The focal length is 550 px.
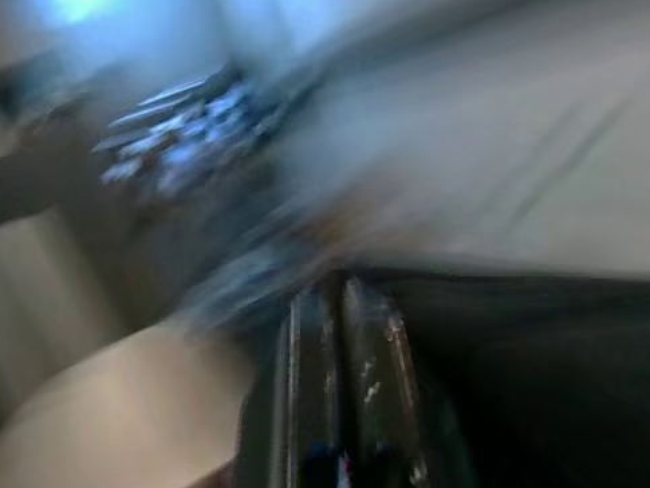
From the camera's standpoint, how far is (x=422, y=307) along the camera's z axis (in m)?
0.103

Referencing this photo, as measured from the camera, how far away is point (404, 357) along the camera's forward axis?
0.250 feet

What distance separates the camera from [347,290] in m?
0.094

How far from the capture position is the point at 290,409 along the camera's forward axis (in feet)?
0.222

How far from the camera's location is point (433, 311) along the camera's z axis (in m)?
0.102

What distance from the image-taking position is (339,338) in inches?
3.16

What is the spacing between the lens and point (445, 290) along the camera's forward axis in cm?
10.6

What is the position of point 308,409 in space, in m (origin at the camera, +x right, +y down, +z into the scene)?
(-0.002, 0.021, 0.068)

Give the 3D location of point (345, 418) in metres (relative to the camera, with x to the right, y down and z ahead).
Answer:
(0.002, 0.022, 0.068)

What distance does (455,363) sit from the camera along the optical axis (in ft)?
0.318

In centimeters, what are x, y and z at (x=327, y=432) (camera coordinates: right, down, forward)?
(0.0, 2.2, 6.5)

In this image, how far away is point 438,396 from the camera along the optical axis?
0.072 meters
